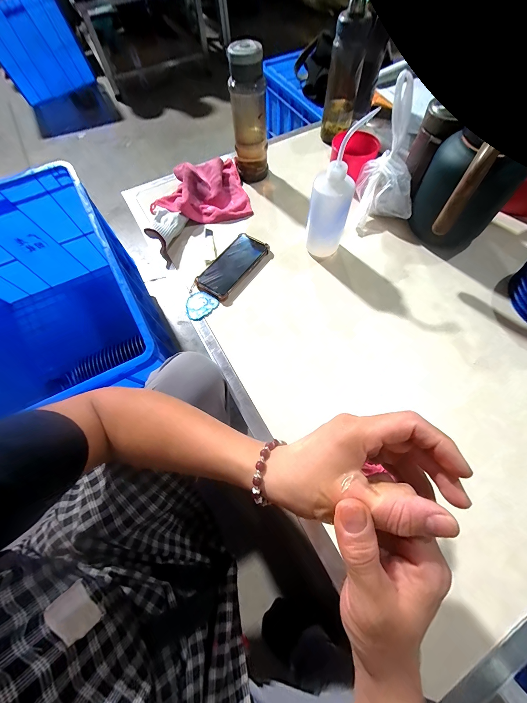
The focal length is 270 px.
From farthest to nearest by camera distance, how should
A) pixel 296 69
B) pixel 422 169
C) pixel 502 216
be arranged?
pixel 296 69 → pixel 502 216 → pixel 422 169

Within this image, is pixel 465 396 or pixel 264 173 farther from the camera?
pixel 264 173

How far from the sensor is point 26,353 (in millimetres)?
1192

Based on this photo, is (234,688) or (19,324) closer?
(234,688)

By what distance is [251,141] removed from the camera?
0.601 metres

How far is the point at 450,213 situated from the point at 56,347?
1488mm

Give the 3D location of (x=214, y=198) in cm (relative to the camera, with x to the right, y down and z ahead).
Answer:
(-11.5, -35.7, 62.0)

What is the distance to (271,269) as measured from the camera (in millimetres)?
539

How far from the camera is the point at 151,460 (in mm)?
290

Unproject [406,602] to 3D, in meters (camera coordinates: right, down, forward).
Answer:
(0.090, 0.158, 0.167)

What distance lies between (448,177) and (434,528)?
22.99 inches

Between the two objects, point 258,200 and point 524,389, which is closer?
point 524,389

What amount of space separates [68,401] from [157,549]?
0.240 meters

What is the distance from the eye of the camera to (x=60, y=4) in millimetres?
1432

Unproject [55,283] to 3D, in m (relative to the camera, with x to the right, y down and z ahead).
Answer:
(-0.795, -0.260, 1.014)

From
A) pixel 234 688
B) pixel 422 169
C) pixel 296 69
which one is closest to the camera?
pixel 234 688

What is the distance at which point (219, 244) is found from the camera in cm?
57.9

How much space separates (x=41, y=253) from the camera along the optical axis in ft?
2.935

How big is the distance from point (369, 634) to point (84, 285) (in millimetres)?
1242

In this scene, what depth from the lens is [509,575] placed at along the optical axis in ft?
1.062

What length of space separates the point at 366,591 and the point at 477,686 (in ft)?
0.981

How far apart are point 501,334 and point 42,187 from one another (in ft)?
3.646

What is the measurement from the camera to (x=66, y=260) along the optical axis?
957 mm
